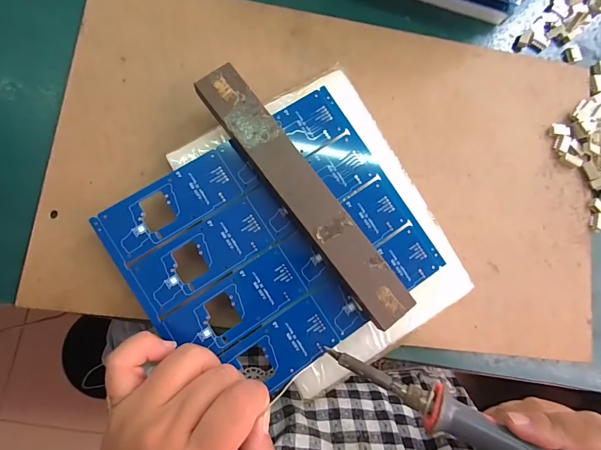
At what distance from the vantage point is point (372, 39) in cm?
29.9

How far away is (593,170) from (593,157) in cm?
1.2

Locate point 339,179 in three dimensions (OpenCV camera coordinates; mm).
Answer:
(29, -34, 257)

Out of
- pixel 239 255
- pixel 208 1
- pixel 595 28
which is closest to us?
pixel 239 255

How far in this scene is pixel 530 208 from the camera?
0.302 metres

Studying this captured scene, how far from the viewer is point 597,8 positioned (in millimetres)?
328

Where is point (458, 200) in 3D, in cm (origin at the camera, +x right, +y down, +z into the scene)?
(13.3, -2.1, 29.3)

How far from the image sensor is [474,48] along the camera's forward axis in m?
0.310

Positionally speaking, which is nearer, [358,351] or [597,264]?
[358,351]

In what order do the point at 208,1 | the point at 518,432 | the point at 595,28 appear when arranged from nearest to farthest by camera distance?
1. the point at 518,432
2. the point at 208,1
3. the point at 595,28

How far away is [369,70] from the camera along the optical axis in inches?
11.53

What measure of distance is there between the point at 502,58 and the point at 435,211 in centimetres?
15.6

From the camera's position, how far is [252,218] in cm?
24.5

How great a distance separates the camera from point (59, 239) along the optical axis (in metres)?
0.247

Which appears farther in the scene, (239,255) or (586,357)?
(586,357)

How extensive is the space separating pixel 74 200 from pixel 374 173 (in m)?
0.221

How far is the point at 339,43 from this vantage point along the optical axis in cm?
29.6

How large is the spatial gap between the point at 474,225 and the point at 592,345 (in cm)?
13.7

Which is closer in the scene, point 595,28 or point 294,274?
point 294,274

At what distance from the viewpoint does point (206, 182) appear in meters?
0.245

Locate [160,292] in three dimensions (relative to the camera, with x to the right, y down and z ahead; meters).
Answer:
(-0.092, 0.045, 0.230)

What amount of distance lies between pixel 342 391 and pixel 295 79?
0.256 meters

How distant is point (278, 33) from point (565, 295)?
326 mm
